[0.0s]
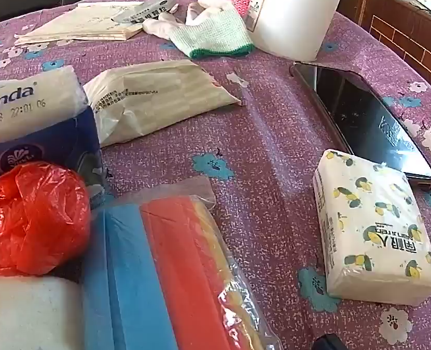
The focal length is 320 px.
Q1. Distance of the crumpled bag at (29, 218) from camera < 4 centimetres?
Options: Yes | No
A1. No

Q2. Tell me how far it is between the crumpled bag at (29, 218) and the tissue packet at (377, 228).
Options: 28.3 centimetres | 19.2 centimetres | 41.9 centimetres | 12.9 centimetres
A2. 12.9 centimetres

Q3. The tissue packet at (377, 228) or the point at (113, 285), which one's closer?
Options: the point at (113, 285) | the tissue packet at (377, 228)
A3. the point at (113, 285)

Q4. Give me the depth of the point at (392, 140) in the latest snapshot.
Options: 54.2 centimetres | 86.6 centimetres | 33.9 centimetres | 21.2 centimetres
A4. 21.2 centimetres

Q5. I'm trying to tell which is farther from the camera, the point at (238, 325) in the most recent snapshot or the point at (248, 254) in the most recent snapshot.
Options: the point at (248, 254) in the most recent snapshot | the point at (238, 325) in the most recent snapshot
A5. the point at (248, 254) in the most recent snapshot

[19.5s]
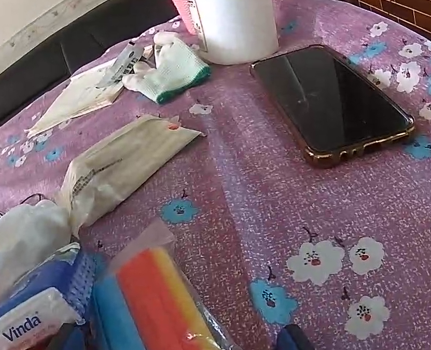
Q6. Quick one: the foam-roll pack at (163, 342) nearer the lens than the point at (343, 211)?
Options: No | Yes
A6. Yes

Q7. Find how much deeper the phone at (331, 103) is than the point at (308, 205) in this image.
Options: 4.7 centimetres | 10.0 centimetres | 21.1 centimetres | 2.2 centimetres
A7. 4.7 centimetres

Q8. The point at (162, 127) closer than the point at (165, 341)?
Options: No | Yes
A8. No

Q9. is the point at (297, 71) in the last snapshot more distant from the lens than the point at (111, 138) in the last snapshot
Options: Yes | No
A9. Yes

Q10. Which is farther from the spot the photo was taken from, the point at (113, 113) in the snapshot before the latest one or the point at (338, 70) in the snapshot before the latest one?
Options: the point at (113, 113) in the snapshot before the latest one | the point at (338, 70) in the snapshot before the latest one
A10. the point at (338, 70) in the snapshot before the latest one

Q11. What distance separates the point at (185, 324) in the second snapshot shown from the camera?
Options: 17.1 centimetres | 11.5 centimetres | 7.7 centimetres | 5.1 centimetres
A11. 11.5 centimetres

